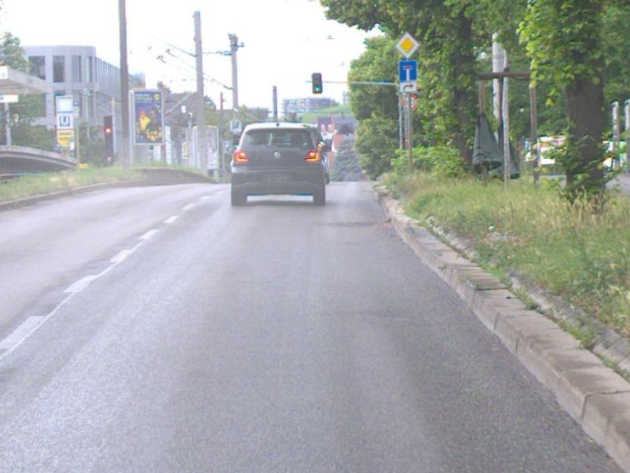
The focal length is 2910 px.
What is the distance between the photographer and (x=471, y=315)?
21.9m

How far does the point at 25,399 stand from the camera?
1585cm

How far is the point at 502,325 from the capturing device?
20.6m

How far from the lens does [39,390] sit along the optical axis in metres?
16.6

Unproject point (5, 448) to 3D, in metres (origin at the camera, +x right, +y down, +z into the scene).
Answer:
(-1.44, 0.98, 13.57)

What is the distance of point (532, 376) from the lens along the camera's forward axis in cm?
1697

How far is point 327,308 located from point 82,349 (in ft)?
12.6

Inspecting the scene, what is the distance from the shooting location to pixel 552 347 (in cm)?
1744

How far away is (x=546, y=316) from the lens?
19.3 metres

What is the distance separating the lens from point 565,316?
19.3 metres

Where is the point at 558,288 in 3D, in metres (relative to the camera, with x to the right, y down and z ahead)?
(1.76, 0.37, 21.12)

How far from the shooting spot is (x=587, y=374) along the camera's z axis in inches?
603

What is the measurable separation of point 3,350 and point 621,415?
637cm

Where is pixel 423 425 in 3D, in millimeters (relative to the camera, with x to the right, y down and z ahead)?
(542, 935, 14529)
